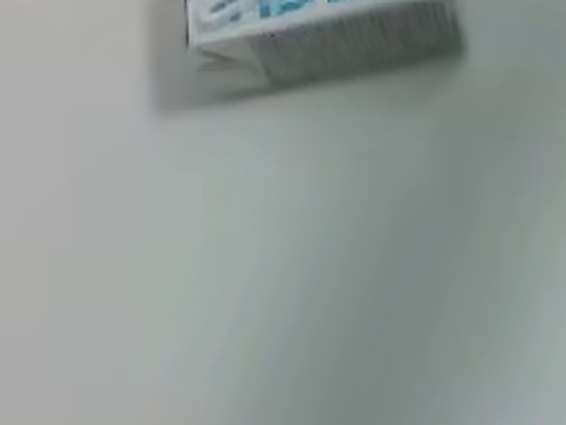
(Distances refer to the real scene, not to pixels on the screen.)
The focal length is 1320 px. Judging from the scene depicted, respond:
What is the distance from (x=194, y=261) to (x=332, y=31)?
104 millimetres

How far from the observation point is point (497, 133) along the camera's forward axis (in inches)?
20.07

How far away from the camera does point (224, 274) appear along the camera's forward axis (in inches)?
20.15

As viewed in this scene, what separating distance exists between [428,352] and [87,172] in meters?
0.163

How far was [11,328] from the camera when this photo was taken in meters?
0.523

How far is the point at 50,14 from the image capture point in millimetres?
588

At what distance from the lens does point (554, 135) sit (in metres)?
0.503

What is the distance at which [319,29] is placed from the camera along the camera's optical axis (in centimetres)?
51.0

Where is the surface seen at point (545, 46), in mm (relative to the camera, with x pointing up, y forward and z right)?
(66, 522, 105)

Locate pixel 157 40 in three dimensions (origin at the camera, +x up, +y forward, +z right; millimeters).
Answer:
(73, 569, -53)

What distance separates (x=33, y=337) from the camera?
520 mm

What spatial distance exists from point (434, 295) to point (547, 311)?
1.66 inches

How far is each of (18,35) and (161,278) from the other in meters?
0.140

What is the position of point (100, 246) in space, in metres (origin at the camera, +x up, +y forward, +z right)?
(-0.013, 0.530, -0.071)

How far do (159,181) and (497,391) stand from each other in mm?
164

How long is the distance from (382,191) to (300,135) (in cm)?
4.4

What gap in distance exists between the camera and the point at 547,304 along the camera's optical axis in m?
0.474

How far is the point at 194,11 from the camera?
1.713 feet
